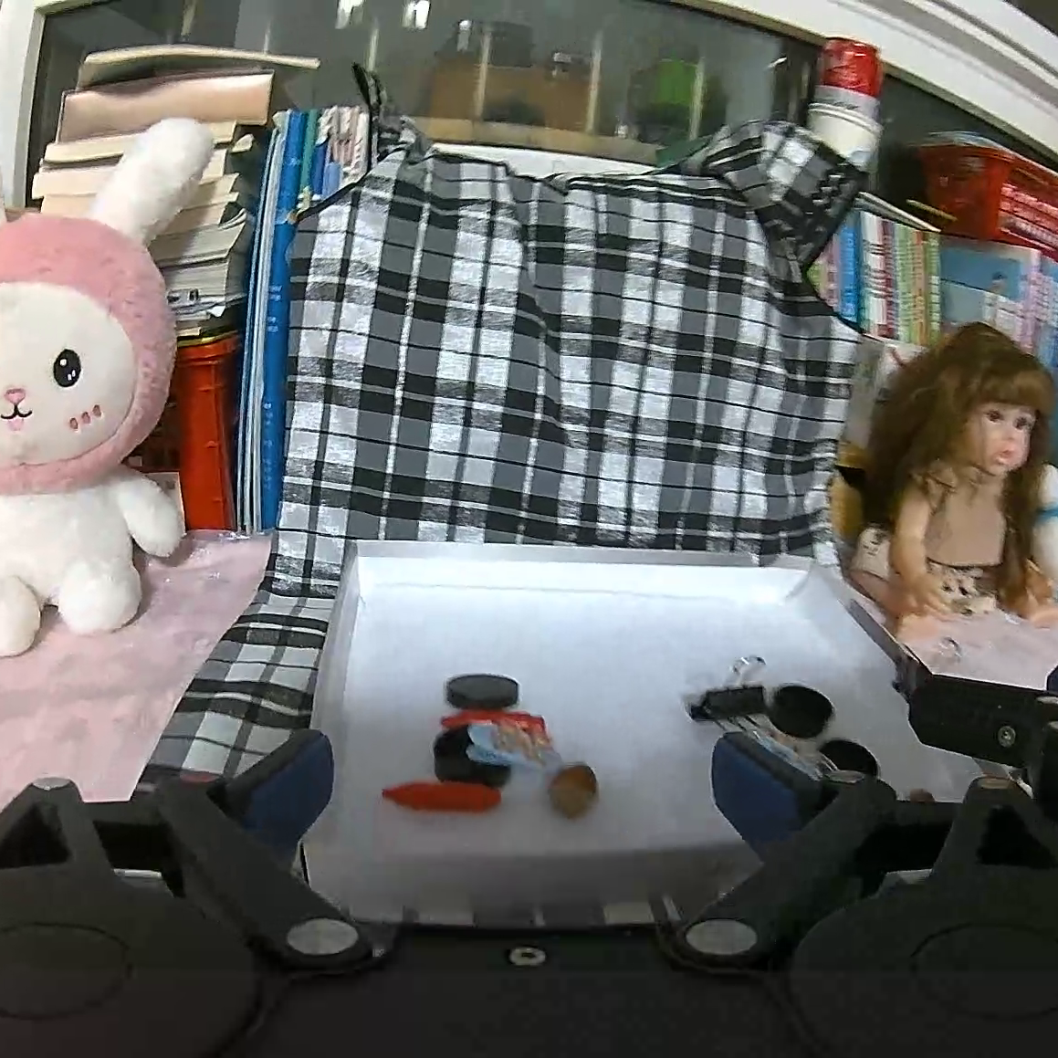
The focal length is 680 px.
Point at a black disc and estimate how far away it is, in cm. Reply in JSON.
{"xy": [483, 690], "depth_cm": 31.9}
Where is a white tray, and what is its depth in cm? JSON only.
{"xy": [823, 592], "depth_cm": 42.3}
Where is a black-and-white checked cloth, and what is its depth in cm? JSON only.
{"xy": [559, 364], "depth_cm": 42.7}
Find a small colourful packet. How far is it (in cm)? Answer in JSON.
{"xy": [508, 740], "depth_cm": 27.3}
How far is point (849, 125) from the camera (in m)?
0.51
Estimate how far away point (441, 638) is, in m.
0.36
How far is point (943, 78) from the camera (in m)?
0.52
